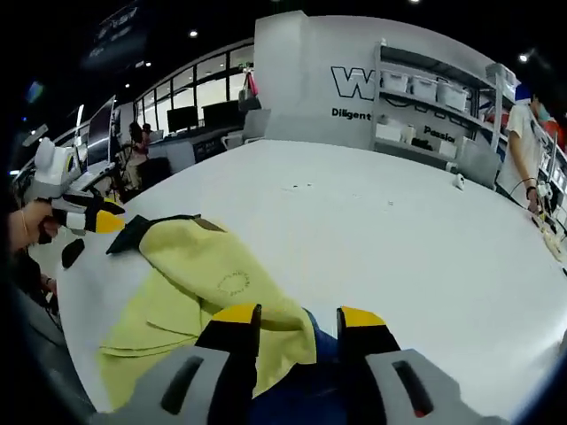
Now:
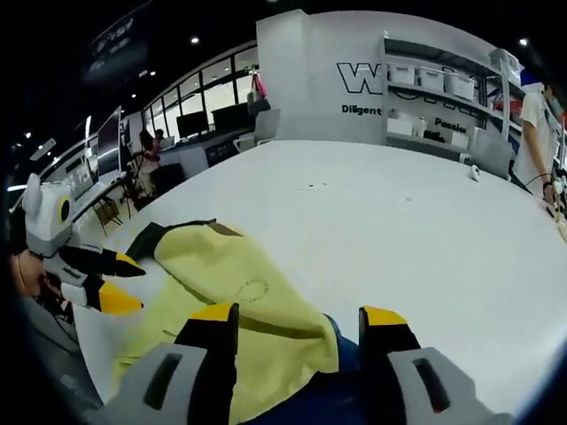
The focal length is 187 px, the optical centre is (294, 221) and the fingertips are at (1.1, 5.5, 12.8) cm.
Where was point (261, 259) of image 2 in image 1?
[243, 255]
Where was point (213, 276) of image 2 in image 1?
[196, 269]
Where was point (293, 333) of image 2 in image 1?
[272, 325]
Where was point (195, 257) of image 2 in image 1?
[177, 250]
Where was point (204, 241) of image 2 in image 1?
[188, 235]
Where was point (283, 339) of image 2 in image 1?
[262, 331]
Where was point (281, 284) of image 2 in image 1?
[262, 279]
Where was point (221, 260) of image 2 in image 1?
[203, 254]
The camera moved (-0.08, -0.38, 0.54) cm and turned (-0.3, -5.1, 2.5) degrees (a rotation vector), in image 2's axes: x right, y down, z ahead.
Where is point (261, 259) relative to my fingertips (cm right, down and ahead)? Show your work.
In image 1: (243, 255)
Lens distortion: small
With the camera's turn undone = (243, 255) rotated by (0.3, 5.1, -2.5) degrees = (262, 255)
Shift in y = 255 - 259 = -4 px, too small to triangulate
Depth ≈ 20.5 cm
Right of the camera ≈ -3.7 cm
Down from the camera ≈ 4.3 cm
From the fingertips = (right, down, depth) - fingertips = (-3.7, 4.3, 20.5) - (1.1, 5.5, 12.8) = (-4.8, -1.2, 7.7) cm
If I closed now, would that point be between the fingertips? no
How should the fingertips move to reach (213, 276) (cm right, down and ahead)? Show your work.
In image 1: (196, 269)
Lens distortion: too large to triangulate
Depth ≈ 20.2 cm
Right of the camera ≈ -9.7 cm
Down from the camera ≈ 6.6 cm
From the fingertips = (right, down, depth) - fingertips = (-9.7, 6.6, 20.2) - (1.1, 5.5, 12.8) = (-10.8, 1.1, 7.4) cm
If I closed now, would that point be between the fingertips? no
